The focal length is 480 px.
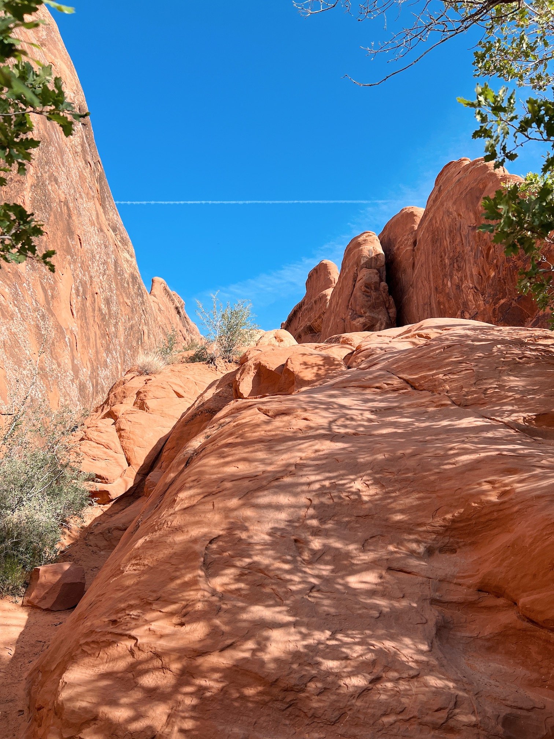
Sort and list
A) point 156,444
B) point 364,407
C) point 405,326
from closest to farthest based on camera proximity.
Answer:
point 364,407 → point 405,326 → point 156,444

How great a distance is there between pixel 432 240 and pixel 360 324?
13.6ft

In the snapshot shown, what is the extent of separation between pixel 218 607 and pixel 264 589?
29cm

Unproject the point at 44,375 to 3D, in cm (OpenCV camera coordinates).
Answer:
(-575, 15, 1188)

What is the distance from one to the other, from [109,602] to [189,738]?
1.14 metres

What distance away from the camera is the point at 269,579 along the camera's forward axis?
2965mm

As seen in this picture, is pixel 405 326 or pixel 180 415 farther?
pixel 180 415

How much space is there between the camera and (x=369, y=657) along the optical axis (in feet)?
8.29

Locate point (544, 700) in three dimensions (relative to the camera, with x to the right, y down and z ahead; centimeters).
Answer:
(130, 161, 234)

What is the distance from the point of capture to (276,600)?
285 cm

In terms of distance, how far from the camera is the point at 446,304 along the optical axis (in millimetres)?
14742

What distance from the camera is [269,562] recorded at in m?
3.06

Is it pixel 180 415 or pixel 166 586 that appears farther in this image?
pixel 180 415

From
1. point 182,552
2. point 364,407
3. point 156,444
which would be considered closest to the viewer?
point 182,552

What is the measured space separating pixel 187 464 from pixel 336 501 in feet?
6.48

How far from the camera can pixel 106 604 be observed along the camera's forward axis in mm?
3236

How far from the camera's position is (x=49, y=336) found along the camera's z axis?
1212 cm

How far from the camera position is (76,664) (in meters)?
2.87

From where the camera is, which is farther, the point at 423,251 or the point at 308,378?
the point at 423,251

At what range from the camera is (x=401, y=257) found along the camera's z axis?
19.2 meters

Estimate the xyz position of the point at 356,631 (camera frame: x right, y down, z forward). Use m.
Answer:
(0.44, 1.46, 2.68)

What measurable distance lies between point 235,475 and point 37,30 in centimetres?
1699

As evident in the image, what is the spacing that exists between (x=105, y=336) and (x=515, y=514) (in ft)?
51.8
